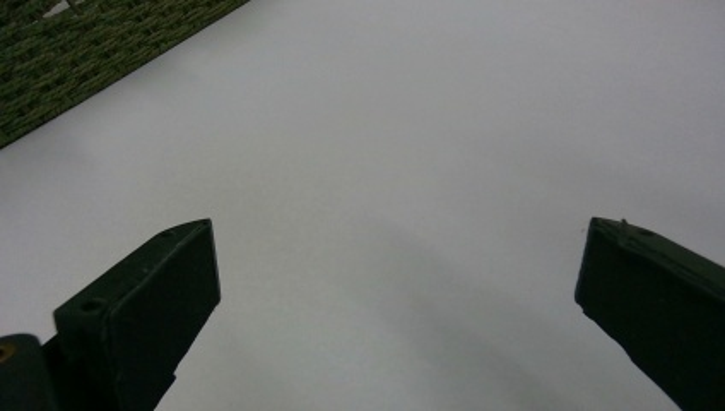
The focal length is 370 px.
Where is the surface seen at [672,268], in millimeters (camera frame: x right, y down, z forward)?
(56, 11, 67)

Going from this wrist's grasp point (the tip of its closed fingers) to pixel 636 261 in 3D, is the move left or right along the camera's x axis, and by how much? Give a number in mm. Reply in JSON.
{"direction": "right", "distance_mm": 45}

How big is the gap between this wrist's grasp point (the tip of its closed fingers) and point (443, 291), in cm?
7.4

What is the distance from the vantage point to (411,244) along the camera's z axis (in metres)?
0.190

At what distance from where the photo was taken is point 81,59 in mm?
327

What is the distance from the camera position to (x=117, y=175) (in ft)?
0.884

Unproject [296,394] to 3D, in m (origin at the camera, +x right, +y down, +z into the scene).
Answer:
(-0.028, 0.080, 0.157)

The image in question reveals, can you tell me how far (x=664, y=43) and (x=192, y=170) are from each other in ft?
1.064

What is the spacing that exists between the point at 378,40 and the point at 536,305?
241 millimetres

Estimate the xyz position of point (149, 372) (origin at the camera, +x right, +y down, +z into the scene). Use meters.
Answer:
(-0.038, 0.030, 0.066)

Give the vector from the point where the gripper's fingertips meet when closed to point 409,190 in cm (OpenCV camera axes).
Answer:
(1.8, -1.5, 9.7)

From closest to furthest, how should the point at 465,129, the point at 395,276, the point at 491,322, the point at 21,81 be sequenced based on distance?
the point at 491,322 → the point at 395,276 → the point at 465,129 → the point at 21,81

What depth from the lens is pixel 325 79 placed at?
0.948ft

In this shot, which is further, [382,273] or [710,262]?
[382,273]

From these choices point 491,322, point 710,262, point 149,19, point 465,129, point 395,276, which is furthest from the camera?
point 149,19

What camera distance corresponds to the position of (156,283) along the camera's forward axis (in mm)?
68

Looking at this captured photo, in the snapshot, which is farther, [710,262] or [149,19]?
[149,19]

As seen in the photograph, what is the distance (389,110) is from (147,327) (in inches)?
8.42

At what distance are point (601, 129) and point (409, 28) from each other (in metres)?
0.174

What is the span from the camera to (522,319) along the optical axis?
15.7cm

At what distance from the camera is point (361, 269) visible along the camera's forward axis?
186 millimetres

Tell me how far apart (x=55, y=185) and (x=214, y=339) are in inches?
7.96

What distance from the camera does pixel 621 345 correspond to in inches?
3.10

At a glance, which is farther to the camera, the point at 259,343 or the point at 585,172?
the point at 585,172

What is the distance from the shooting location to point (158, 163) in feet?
0.882

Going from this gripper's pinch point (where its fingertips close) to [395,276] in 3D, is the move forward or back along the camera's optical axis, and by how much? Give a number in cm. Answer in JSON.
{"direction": "forward", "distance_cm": 6.8}

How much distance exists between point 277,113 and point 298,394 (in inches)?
7.59
